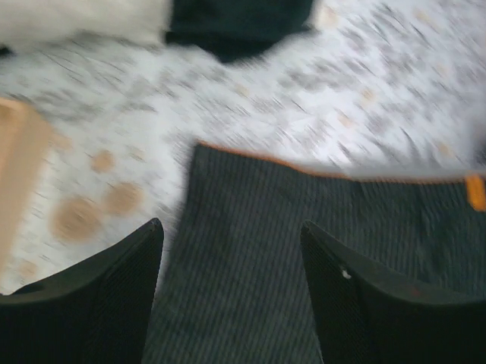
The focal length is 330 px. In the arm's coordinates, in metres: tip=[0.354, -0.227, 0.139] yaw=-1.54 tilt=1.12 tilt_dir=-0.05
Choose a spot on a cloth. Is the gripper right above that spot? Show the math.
Cloth: at (235, 28)
Where the gripper would land: (209, 245)
Offset right in the image ~ 0.013 m
Offset up in the image ~ 0.175 m
Image right, in the arm's axes = (cos(yaw), sin(yaw)) = (cos(-1.54), sin(-1.54)) = (0.031, -1.000)
Image up, in the arm's axes = (-sin(yaw), cos(yaw)) = (1.000, 0.031)
Move = offset right * image right + offset up * image up = 0.013 * (0.031, -1.000) + 0.175 * (1.000, 0.031) = (0.175, -0.008) m
Goal = tip + move = (0.354, -0.227) + (0.175, -0.008) = (0.529, -0.235) m
Length of the move = sqrt(0.175**2 + (-0.008)**2) = 0.175 m
Lined up (within 0.02 m)? 0.175 >= 0.02, so no
